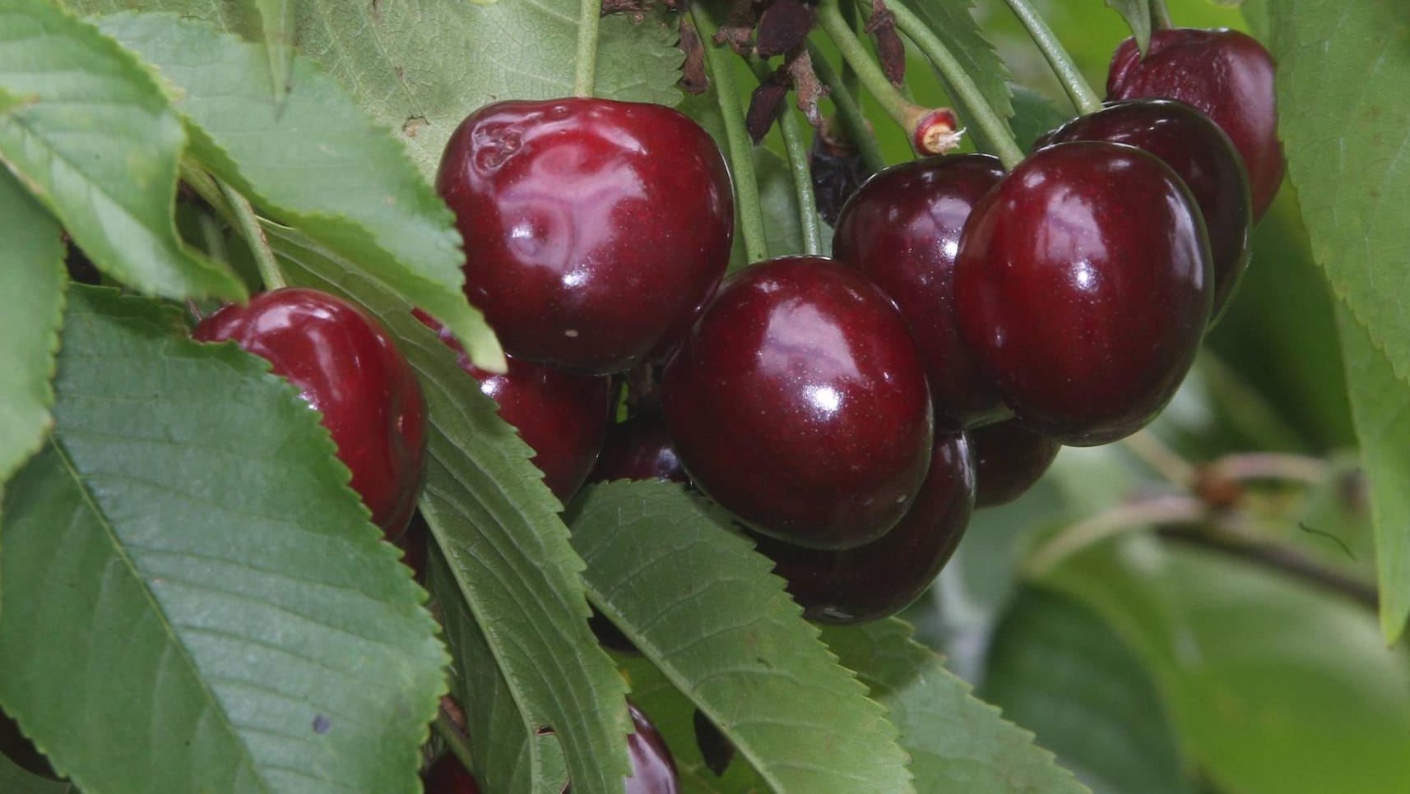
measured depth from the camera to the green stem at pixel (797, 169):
8.6 in
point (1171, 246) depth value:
7.5 in
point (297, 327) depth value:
7.0 in
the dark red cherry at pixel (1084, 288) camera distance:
7.4 in
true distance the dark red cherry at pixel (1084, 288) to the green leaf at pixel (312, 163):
2.5 in
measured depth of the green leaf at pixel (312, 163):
6.7 in
